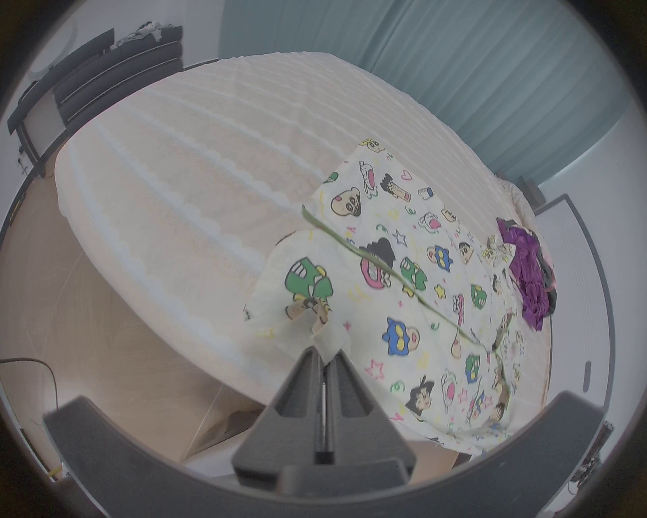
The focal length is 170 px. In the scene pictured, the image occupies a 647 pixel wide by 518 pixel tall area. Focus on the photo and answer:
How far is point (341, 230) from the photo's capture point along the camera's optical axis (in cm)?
20.1

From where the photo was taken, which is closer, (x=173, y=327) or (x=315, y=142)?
(x=173, y=327)

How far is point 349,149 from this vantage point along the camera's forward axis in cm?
28.1

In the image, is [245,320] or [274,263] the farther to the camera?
[274,263]

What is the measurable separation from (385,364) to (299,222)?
182 millimetres

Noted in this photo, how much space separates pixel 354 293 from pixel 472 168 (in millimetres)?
890

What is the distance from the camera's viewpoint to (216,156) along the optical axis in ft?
0.62

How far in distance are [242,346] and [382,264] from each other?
17.2cm

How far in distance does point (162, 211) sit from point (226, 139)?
0.14m

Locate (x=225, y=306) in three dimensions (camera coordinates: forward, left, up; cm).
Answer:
(13.8, 8.4, -4.1)

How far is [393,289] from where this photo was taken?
198 mm

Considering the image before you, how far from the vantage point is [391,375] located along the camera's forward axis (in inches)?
6.42

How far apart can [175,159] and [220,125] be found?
0.10 m

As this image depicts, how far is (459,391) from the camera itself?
0.596 ft

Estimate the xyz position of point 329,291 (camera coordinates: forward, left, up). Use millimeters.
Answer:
(167, -6, -31)

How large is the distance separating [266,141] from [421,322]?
1.083ft

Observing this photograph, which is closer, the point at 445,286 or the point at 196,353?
the point at 196,353

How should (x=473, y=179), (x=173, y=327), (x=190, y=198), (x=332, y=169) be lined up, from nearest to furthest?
1. (x=173, y=327)
2. (x=190, y=198)
3. (x=332, y=169)
4. (x=473, y=179)

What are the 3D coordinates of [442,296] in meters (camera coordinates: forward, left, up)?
(0.224, -0.175, -0.055)

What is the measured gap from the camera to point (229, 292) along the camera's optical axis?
0.14 metres

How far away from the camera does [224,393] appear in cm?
41.2

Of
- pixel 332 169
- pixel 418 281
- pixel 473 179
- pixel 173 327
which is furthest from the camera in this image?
pixel 473 179

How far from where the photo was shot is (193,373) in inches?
15.79
